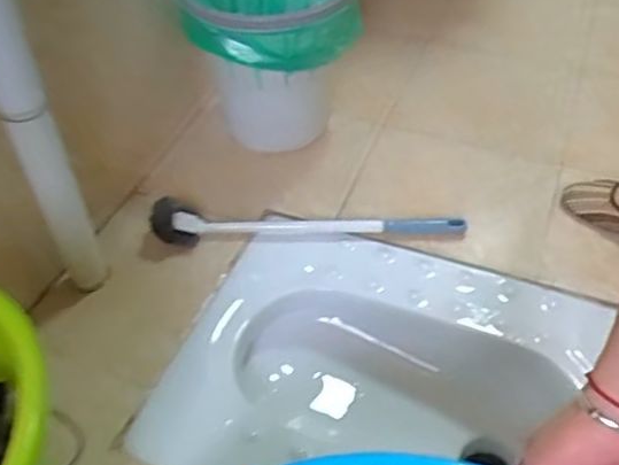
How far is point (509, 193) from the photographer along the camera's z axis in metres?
1.000

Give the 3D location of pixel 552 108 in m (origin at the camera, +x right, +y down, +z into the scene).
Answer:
(0.432, -0.220, 1.160)

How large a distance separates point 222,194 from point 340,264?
8.55 inches

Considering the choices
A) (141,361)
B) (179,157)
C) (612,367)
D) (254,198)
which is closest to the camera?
(612,367)

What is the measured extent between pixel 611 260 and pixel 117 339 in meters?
0.672

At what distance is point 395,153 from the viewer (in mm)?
1078

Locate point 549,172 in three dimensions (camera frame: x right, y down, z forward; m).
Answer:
(0.379, -0.094, 1.033)

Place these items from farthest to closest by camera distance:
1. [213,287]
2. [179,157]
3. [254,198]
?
1. [179,157]
2. [254,198]
3. [213,287]

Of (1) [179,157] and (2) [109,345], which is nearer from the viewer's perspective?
(2) [109,345]

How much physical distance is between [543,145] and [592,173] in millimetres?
91

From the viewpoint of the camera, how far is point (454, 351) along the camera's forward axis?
87.4 centimetres

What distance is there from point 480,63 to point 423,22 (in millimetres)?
173

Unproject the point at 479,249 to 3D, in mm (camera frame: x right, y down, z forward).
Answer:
(243, 25, 933)

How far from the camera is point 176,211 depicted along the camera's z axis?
0.927 metres

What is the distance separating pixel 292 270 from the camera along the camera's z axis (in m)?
0.908

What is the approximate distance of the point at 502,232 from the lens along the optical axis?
947 millimetres

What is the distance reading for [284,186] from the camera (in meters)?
1.031

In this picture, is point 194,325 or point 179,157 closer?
point 194,325

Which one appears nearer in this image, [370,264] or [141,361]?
[141,361]

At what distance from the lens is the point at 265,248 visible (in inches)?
36.62

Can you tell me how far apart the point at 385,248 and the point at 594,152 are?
40.3cm

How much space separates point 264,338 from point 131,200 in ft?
1.013

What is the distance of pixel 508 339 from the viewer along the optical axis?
867mm
